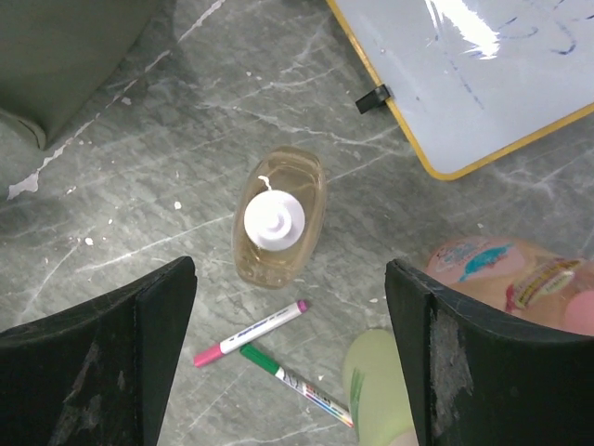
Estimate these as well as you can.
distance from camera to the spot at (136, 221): 14 inches.
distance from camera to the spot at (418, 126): 13 inches.
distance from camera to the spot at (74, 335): 3 inches.
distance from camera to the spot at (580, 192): 14 inches.
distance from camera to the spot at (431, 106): 13 inches.
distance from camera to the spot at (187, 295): 5 inches.
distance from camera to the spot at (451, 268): 12 inches.
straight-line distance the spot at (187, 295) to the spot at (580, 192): 16 inches.
